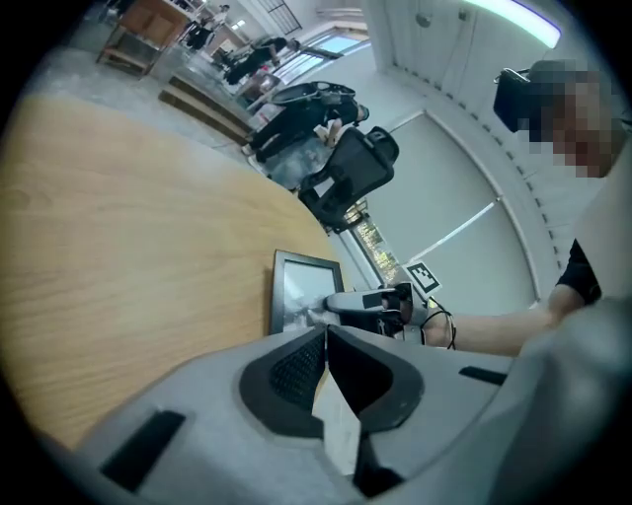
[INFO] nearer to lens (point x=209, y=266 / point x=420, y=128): point x=209, y=266
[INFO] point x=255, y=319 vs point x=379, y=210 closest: point x=255, y=319
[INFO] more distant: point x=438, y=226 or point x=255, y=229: point x=438, y=226
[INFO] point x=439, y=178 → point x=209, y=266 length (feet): 8.4
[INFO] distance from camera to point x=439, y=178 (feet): 5.3
